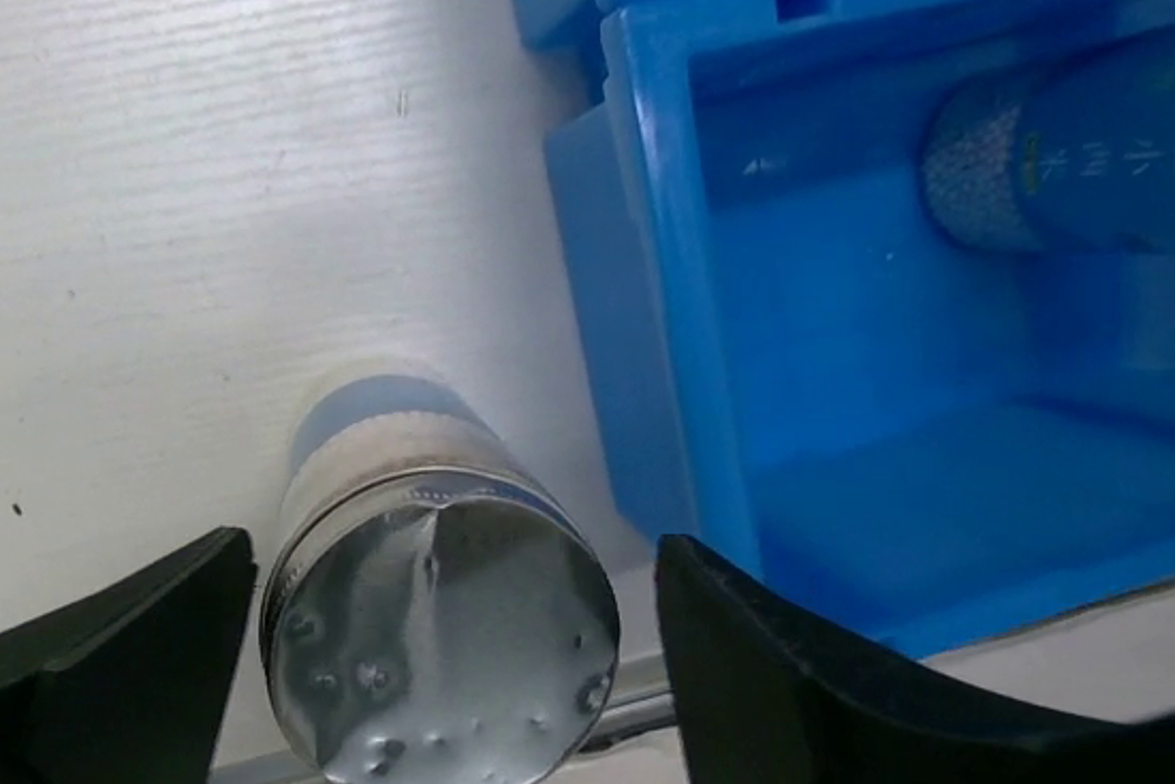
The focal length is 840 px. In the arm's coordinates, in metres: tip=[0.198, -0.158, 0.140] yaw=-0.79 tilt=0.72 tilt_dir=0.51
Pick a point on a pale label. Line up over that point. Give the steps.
Pale label: at (394, 445)
Spot straight below the gripper: (449, 551)
Offset right in the image ≈ -0.008 m
Offset up in the image ≈ 0.018 m
Image right, in the arm's axes = (cos(yaw), sin(yaw)) = (cos(-0.79), sin(-0.79)) = (0.704, -0.710)
Image up, in the arm's axes = (-sin(yaw), cos(yaw)) = (0.710, 0.704)
Move = offset right * image right + offset up * image up = -0.008 * (0.704, -0.710) + 0.018 * (0.710, 0.704) = (0.007, 0.018) m
Target = tip + move = (0.198, -0.158) + (0.007, 0.018) = (0.205, -0.140) m
Distance to move = sqrt(0.007^2 + 0.018^2) = 0.019 m
Lined up before moving (within 0.02 m)? 0.019 < 0.02, so yes
